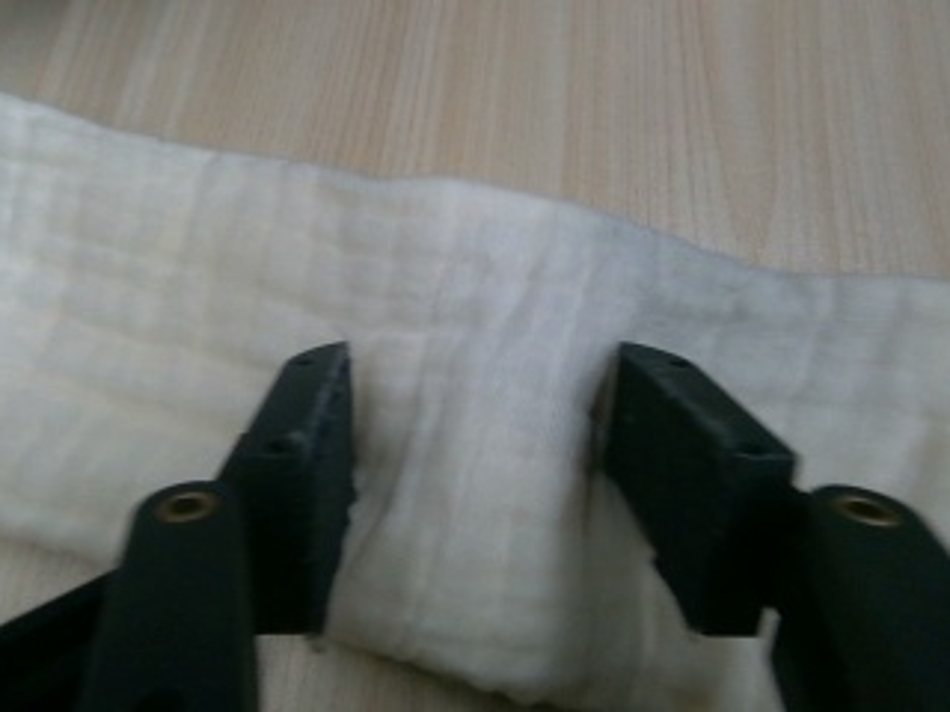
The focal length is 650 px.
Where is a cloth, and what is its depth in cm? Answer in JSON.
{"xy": [72, 277], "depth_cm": 12.8}
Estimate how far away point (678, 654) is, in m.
0.084
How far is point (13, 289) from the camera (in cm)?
12.7
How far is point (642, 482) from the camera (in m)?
0.087
